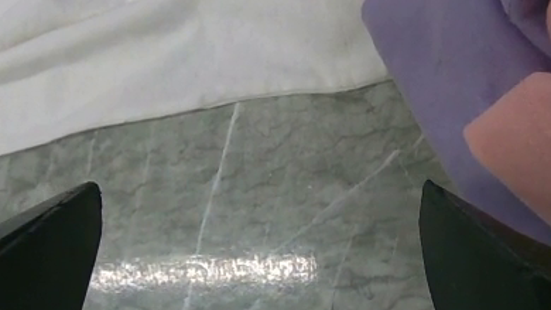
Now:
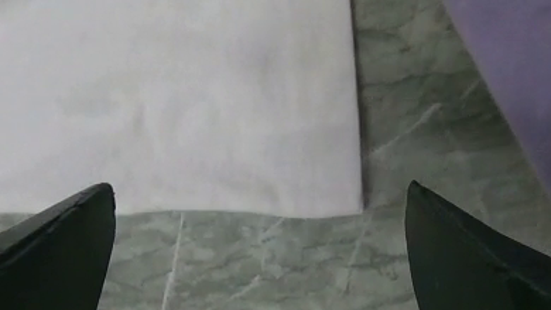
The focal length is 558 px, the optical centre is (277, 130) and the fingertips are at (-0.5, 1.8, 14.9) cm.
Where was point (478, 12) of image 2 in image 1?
[404, 71]
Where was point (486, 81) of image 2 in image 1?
[421, 127]
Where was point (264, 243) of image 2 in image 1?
[264, 269]
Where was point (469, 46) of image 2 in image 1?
[406, 99]
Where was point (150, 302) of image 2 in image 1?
out of view
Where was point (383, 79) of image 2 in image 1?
[355, 133]
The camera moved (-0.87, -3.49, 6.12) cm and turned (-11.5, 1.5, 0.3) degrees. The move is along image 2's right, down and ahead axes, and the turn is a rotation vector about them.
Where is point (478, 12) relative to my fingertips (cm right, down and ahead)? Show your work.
In image 1: (404, 71)
Lens distortion: small
Corrected for the turn = (404, 71) rotated by (11.5, -1.5, -0.3) degrees = (393, -46)
Shift in x = 393 − 478 = -85 px
Pixels from centre = 393 − 277 = 116 px
Depth = (focal length × move right − pixels from centre × move ahead) / shift = (558 × (-0.87) − 116 × 6.12) / (-85) = (-485.46 − 709.92) / (-85) = -1195.38 / (-85) = 14.1 cm
Right of the camera = (x − centre x) × depth / focal length = (478 − 277) × 14.1 / 558 = 5.1 cm
Down from the camera = (y − centre y) × depth / focal length = (12 − 130) × 14.1 / 558 = -3.0 cm
Offset = (right, down, depth) − fingertips = (5.1, -3.0, 14.1) − (-0.5, 1.8, 14.9) = (5.6, -4.8, -0.8) cm
Would closing now pinch that exact spot? no
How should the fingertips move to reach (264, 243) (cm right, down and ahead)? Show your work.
In image 1: (264, 269)
Lens distortion: small
Corrected for the turn = (264, 269) rotated by (11.5, -1.5, -0.3) degrees = (250, 154)
Shift in y = 154 − 243 = -89 px
Pixels from centre = 154 − 130 = 24 px
Depth = (focal length × move down − pixels from centre × move ahead) / shift = (558 × (-3.49) − 24 × 6.12) / (-89) = (-1947.42 − 146.88) / (-89) = -2094.3 / (-89) = 23.5 cm
Right of the camera = (x − centre x) × depth / focal length = (264 − 277) × 23.5 / 558 = -0.5 cm
Down from the camera = (y − centre y) × depth / focal length = (243 − 130) × 23.5 / 558 = 4.8 cm
Offset = (right, down, depth) − fingertips = (-0.5, 4.8, 23.5) − (-0.5, 1.8, 14.9) = (0.0, 3.0, 8.6) cm
Would closing now pinch that exact spot? no
